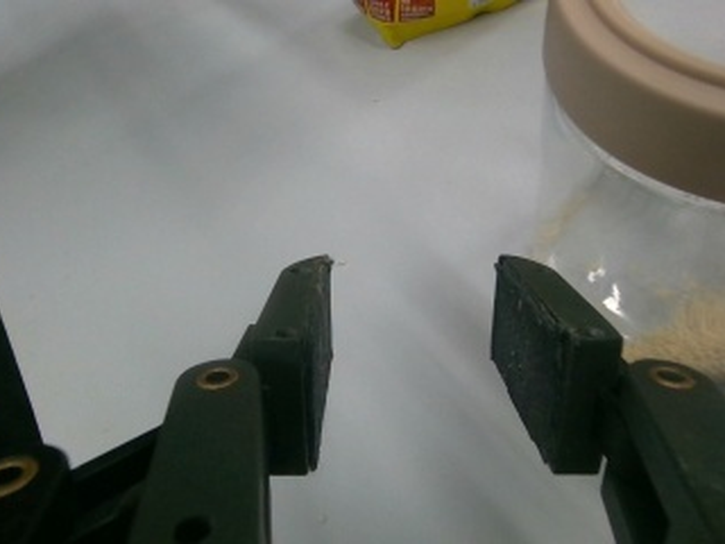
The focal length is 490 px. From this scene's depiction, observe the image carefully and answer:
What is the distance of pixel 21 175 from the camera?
264 mm

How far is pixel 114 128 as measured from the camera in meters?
0.26

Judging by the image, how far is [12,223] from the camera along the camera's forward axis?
245 mm

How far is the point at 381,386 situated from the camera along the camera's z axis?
0.15 metres

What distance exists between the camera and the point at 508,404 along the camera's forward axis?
141mm

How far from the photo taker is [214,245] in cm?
20.3

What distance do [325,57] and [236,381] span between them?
220mm

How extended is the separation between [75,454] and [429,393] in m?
0.12

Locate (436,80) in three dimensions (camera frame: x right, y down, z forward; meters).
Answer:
(0.033, -0.086, 0.221)

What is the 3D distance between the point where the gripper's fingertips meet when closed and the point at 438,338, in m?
0.05

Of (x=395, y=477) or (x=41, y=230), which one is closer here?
(x=395, y=477)

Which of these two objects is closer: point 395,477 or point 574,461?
point 574,461

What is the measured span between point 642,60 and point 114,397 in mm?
184

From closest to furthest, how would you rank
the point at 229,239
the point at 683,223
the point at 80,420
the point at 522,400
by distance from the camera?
1. the point at 522,400
2. the point at 683,223
3. the point at 80,420
4. the point at 229,239

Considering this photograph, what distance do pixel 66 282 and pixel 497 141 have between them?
7.49 inches

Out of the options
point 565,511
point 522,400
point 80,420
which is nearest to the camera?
point 522,400

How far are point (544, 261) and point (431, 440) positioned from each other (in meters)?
0.07

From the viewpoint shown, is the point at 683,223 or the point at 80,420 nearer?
the point at 683,223

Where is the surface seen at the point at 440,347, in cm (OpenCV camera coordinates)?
(2.5, 2.4, 15.5)

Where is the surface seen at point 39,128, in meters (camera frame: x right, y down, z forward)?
(-0.183, -0.082, 0.282)

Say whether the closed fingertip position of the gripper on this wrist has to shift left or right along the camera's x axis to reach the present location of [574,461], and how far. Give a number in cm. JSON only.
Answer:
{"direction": "right", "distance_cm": 2.1}

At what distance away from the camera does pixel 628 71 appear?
7.0cm

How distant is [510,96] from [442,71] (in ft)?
0.12

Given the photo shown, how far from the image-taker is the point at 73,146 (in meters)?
0.27

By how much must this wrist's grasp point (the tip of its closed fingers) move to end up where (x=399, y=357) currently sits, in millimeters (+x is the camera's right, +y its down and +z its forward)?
(0, 21, 45)

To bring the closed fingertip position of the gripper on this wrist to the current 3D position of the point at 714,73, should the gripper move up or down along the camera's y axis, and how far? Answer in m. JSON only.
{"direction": "up", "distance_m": 0.033}

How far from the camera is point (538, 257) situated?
0.16 metres
